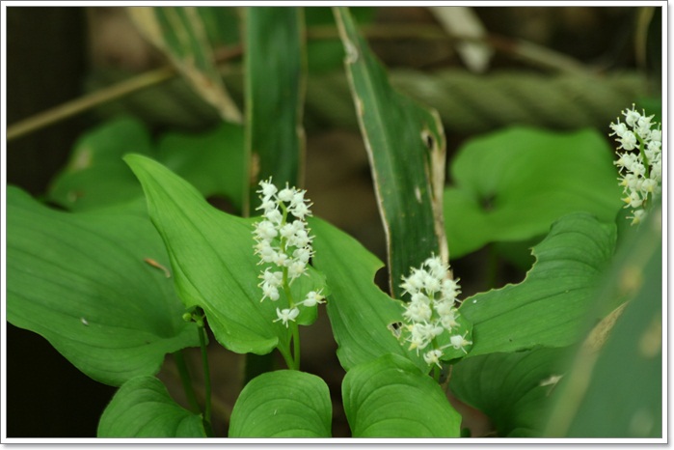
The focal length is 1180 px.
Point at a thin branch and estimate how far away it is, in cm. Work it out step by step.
Location: (315, 34)
Edges: (7, 130), (580, 63)
Span in pixels = sqrt((580 - 7)^2 + (130 - 63)^2) = 577 px
Physical span: about 28.5 cm
Distance = focal length * physical span / span in pixels = 1180 * 28.5 / 577 = 58.3 cm
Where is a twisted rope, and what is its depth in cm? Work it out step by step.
Location: (495, 98)
Edges: (307, 98), (636, 98)
Span in pixels = 636 - 307 = 329 px
Physical span: about 16.2 cm
Distance = focal length * physical span / span in pixels = 1180 * 16.2 / 329 = 58.1 cm
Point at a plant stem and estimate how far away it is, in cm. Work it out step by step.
Location: (90, 102)
Edges: (7, 133), (173, 70)
Span in pixels = sqrt((173 - 7)^2 + (133 - 70)^2) = 178 px
Physical span: about 7.8 cm
Distance = focal length * physical span / span in pixels = 1180 * 7.8 / 178 = 51.7 cm
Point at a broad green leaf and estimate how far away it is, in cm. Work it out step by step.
Location: (397, 158)
Edges: (345, 8), (423, 260)
Span in pixels = sqrt((423 - 345)^2 + (260 - 8)^2) = 264 px
Physical span: about 8.8 cm
Distance = focal length * physical span / span in pixels = 1180 * 8.8 / 264 = 39.3 cm
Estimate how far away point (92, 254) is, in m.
0.381
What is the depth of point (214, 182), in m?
0.521
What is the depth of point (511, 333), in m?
0.343
